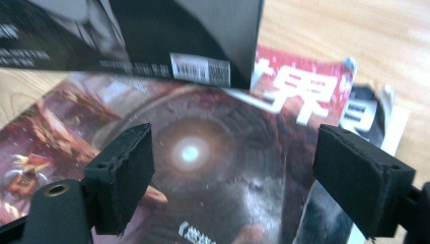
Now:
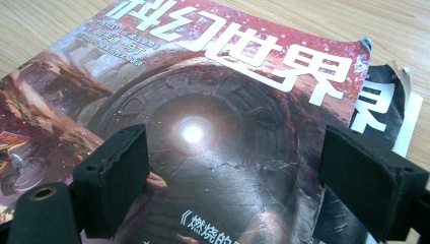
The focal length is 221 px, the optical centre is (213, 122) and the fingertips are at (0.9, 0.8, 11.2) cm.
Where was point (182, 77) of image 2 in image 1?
[181, 102]
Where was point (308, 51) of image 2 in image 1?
[297, 72]
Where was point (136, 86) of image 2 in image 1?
[141, 111]
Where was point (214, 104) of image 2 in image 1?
[210, 126]
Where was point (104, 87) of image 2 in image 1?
[114, 113]
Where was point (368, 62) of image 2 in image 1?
[352, 80]
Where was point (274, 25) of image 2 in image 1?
[266, 49]
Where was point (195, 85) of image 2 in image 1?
[193, 109]
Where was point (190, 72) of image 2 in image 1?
[188, 97]
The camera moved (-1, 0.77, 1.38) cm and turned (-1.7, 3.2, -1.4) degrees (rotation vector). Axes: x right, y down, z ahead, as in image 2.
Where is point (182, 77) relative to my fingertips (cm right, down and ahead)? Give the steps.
In image 1: (181, 102)
Lens distortion: small
With the camera's turn undone = (181, 102) rotated by (1.7, -3.2, 1.4) degrees = (169, 94)
Parallax in y = 94 - 77 = 17 px
Pixels from centre = 94 - 122 = -28 px
Depth = (focal length * move down - pixels from centre * move ahead) / parallax = (221 * 0.77 - (-28) * 1.38) / 17 = (170.17 - (-38.64)) / 17 = 208.81 / 17 = 12.3 cm
Right of the camera = (x - centre x) * depth / focal length = (182 - 213) * 12.3 / 221 = -1.7 cm
Down from the camera = (y - centre y) * depth / focal length = (77 - 122) * 12.3 / 221 = -2.5 cm
Offset = (right, down, depth) - fingertips = (-1.7, -2.5, 12.3) - (0.9, 0.8, 11.2) = (-2.6, -3.3, 1.1) cm
Would closing now pinch that exact spot? no
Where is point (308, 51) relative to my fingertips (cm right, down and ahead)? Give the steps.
In image 1: (297, 72)
Lens distortion: small
With the camera's turn undone = (297, 72) rotated by (1.7, -3.2, 1.4) degrees = (285, 68)
Parallax in x = 285 - 308 = -23 px
Pixels from centre = 285 - 213 = 72 px
Depth = (focal length * move right - pixels from centre * move ahead) / parallax = (221 * (-1) - 72 * 1.38) / (-23) = (-221 - 99.36) / (-23) = -320.36 / (-23) = 13.9 cm
Right of the camera = (x - centre x) * depth / focal length = (308 - 213) * 13.9 / 221 = 6.0 cm
Down from the camera = (y - centre y) * depth / focal length = (51 - 122) * 13.9 / 221 = -4.5 cm
Offset = (right, down, depth) - fingertips = (6.0, -4.5, 13.9) - (0.9, 0.8, 11.2) = (5.1, -5.3, 2.7) cm
Would closing now pinch that exact spot? no
